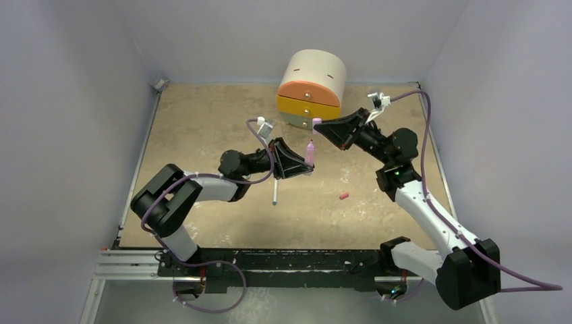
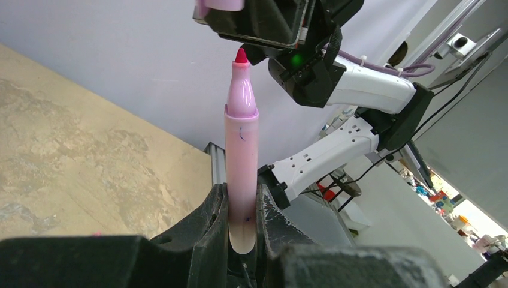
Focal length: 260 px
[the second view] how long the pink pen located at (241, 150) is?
9.9 cm
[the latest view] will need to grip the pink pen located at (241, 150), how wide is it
1.4 cm
